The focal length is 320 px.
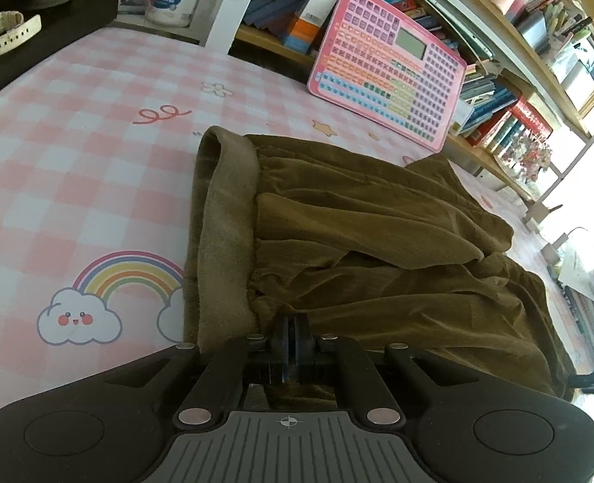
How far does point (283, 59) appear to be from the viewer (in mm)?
507

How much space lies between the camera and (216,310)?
0.13 meters

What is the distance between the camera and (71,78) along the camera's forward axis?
0.753 feet

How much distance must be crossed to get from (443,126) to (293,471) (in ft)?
2.15

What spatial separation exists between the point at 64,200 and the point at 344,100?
0.43 m

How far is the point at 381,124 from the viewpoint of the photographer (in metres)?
0.52

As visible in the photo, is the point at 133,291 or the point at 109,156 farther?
the point at 109,156

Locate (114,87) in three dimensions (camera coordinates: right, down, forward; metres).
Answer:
(-0.175, -0.149, 0.249)

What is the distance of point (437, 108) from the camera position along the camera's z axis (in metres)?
0.54

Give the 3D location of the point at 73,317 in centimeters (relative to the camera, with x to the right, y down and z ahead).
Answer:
(-10.3, 3.5, 12.0)

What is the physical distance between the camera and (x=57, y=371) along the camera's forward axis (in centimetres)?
10.1

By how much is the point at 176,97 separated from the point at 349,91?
0.964ft

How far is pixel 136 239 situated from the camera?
0.16m

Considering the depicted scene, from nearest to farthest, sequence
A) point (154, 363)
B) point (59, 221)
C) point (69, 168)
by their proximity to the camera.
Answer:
point (154, 363), point (59, 221), point (69, 168)

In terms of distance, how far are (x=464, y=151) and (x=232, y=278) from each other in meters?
0.67

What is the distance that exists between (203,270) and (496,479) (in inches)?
5.34

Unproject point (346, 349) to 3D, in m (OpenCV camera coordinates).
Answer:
(0.015, 0.033, 0.096)

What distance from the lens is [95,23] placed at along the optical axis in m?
0.31

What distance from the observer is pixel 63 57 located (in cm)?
24.8

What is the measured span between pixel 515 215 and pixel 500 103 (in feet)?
0.90

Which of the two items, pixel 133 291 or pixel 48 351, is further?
pixel 133 291

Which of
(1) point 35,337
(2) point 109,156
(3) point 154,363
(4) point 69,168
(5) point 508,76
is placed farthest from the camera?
(5) point 508,76

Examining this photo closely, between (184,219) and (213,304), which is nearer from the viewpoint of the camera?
(213,304)
